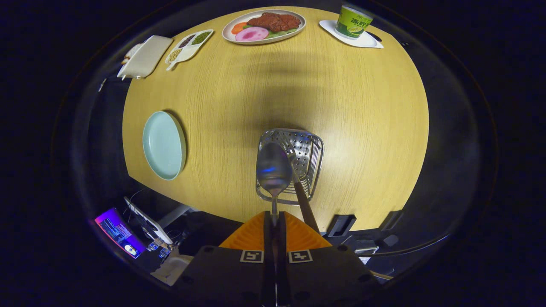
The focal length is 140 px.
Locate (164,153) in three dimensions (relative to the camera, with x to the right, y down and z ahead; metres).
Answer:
(-0.319, -0.018, 0.307)

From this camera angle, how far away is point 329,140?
23.8 centimetres

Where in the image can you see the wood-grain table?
[362, 119]

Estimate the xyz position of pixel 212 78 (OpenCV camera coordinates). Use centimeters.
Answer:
(-14.1, -20.5, 23.6)

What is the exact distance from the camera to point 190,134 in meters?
0.283

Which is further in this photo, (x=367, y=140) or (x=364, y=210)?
(x=364, y=210)

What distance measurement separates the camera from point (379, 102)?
0.644 ft

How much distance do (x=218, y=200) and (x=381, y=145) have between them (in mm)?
401

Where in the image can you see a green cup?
(353, 20)

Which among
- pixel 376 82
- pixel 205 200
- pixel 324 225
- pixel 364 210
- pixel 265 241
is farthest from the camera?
pixel 205 200

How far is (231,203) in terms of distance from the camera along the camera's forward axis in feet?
1.046

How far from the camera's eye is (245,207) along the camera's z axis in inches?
12.38

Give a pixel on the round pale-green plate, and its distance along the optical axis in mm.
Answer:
[164, 145], 298 mm

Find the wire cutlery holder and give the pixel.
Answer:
[309, 160]

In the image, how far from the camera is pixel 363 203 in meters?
0.262

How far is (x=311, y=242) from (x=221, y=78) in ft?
1.111

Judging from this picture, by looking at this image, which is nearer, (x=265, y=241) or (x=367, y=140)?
(x=265, y=241)

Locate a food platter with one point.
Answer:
(264, 26)

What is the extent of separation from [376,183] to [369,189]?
23 mm

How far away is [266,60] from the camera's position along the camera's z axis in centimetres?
21.2

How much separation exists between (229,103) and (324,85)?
0.188m

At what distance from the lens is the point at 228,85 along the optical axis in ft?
0.779

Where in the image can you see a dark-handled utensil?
(305, 204)
